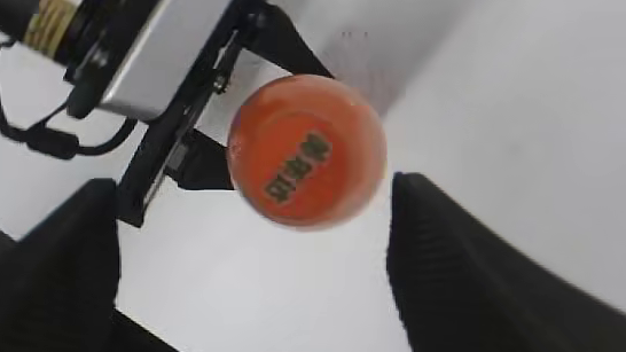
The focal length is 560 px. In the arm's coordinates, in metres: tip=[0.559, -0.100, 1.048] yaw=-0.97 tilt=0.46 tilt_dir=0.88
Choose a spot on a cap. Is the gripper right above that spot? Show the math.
Cap: pixel (307, 149)
Where the gripper would land: (272, 196)
Error right in the picture ≈ 0.010 m
Error up in the picture ≈ 0.013 m
Picture right, in the arm's axes = (cos(yaw), sin(yaw)) = (cos(-0.97), sin(-0.97)) = (0.565, -0.825)
Picture up, in the arm's axes = (-sin(yaw), cos(yaw)) = (0.825, 0.565)
Move = error right · picture right + error up · picture up = 0.010 · (0.565, -0.825) + 0.013 · (0.825, 0.565) = (0.016, -0.001) m
Target = tip + move = (0.559, -0.100) + (0.016, -0.001) = (0.575, -0.101) m
Distance to move = √(0.016² + (-0.001)²) = 0.016 m
Lined up (within 0.02 m)? 0.016 < 0.02, so yes
